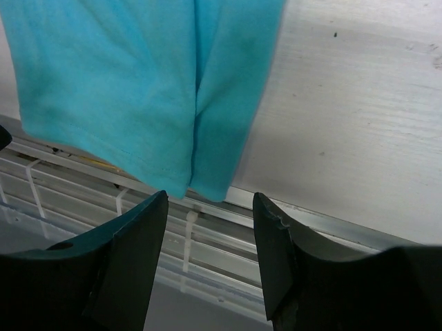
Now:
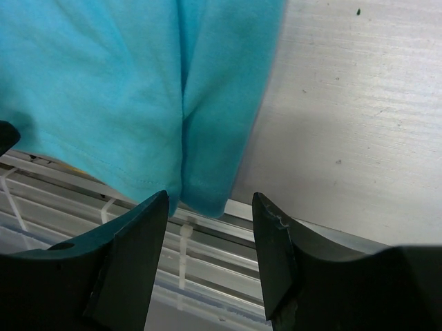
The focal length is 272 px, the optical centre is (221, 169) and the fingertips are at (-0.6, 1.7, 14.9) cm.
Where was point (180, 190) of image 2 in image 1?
[189, 177]
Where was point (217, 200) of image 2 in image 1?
[220, 187]
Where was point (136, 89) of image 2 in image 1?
[157, 90]
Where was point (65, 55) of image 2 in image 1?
[99, 61]
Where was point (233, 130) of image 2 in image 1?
[235, 126]
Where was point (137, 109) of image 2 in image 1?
[157, 107]
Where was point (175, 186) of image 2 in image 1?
[185, 173]
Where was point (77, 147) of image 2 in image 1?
[102, 139]
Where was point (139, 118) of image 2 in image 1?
[159, 114]
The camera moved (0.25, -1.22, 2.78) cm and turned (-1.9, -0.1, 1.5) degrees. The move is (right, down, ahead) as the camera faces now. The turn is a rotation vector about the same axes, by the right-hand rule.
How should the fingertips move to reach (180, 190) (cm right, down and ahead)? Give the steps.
Match in image 1: (189, 177)
Lens distortion: small
Without the rotation = (189, 177) rotated by (1.9, 0.1, -1.5) degrees = (190, 169)
Parallax in y = 169 - 190 = -21 px
Pixels from centre = 169 - 169 = 0 px
Depth = (focal length * move down - pixels from centre * move ahead) / parallax = (272 * (-1.22) - 0 * 2.78) / (-21) = (-331.84 - 0) / (-21) = -331.84 / (-21) = 15.8 cm
Right of the camera = (x - centre x) * depth / focal length = (180 - 221) * 15.8 / 272 = -2.4 cm
Down from the camera = (y - centre y) * depth / focal length = (190 - 169) * 15.8 / 272 = 1.2 cm
From the fingertips = (right, down, depth) - fingertips = (-2.4, 1.2, 15.8) - (-0.6, 1.7, 14.9) = (-1.8, -0.5, 0.9) cm
If I closed now, would that point be between the fingertips? maybe
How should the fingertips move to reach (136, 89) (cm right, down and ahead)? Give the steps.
Match in image 1: (157, 90)
Lens distortion: small
Without the rotation = (157, 90) rotated by (1.9, 0.1, -1.5) degrees = (155, 82)
Parallax in x = 155 - 136 = 19 px
Pixels from centre = 155 - 221 = -66 px
Depth = (focal length * move right - pixels from centre * move ahead) / parallax = (272 * 0.25 - (-66) * 2.78) / 19 = (68 - (-183.48)) / 19 = 251.48 / 19 = 13.2 cm
Right of the camera = (x - centre x) * depth / focal length = (136 - 221) * 13.2 / 272 = -4.1 cm
Down from the camera = (y - centre y) * depth / focal length = (89 - 169) * 13.2 / 272 = -3.9 cm
From the fingertips = (right, down, depth) - fingertips = (-4.1, -3.9, 13.2) - (-0.6, 1.7, 14.9) = (-3.5, -5.6, -1.7) cm
If I closed now, would that point be between the fingertips? no
